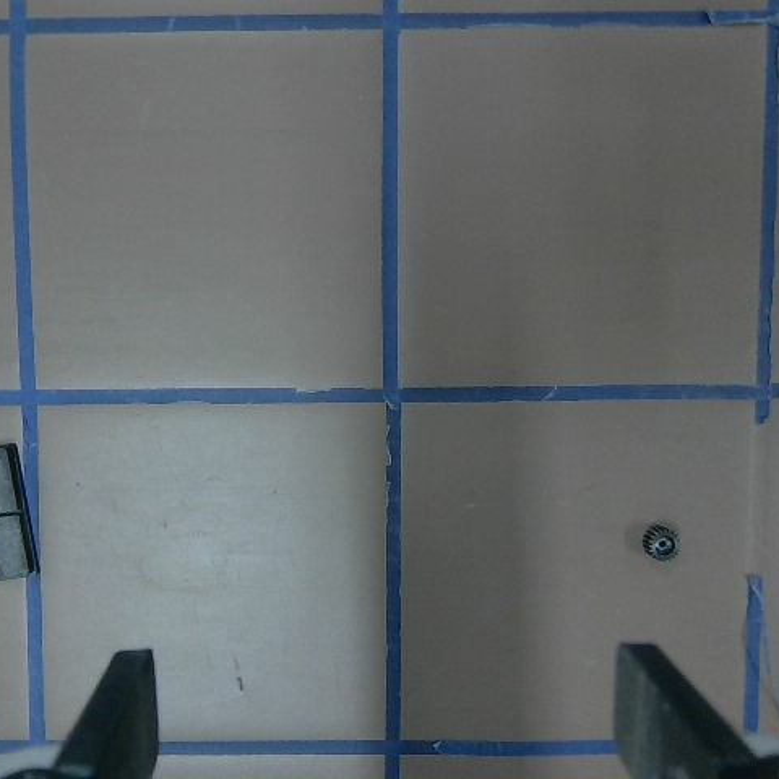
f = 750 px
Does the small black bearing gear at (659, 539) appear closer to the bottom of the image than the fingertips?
no

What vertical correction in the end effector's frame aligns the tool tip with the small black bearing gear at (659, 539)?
3 in down

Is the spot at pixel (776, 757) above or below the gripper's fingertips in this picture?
below

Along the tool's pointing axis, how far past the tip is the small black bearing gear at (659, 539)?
13 in

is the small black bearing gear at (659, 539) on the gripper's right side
yes

